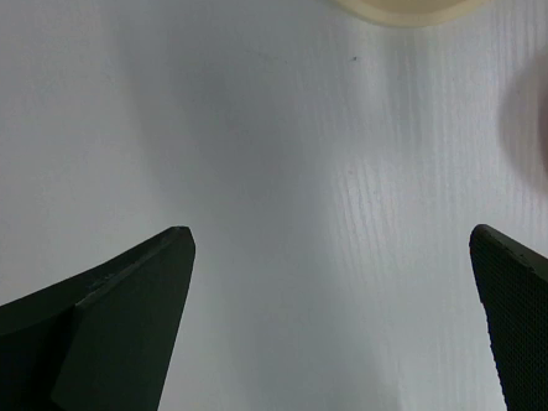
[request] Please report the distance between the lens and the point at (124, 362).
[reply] ~10.8 centimetres
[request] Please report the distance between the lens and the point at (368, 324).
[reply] ~28.6 centimetres
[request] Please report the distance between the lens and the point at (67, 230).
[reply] ~27.8 centimetres
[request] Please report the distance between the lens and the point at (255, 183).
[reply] ~26.0 centimetres
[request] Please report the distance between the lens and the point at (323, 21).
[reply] ~22.9 centimetres
